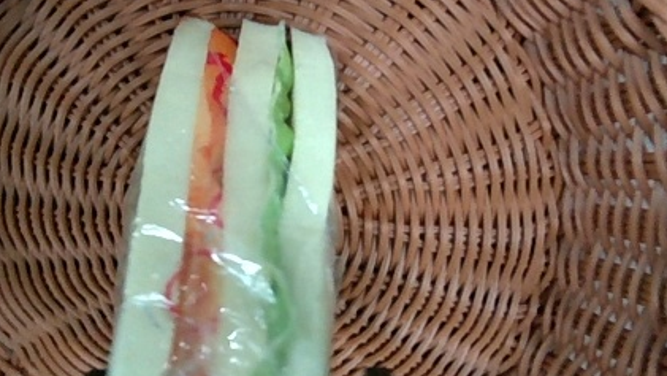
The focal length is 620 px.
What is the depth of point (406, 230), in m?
0.208
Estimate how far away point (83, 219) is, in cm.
21.6
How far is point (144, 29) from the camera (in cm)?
20.3
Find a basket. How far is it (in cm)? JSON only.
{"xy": [526, 157], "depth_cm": 20.3}
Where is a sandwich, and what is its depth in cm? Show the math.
Pixel: (228, 283)
Endpoints: (122, 263), (335, 295)
Size in the image = √((335 - 122)² + (295 - 263)²) = 215 px
Physical size ≈ 5.0 cm
Distance from the camera = focal length × physical size / size in the image = 620 × 5.0 / 215 = 14.4 cm
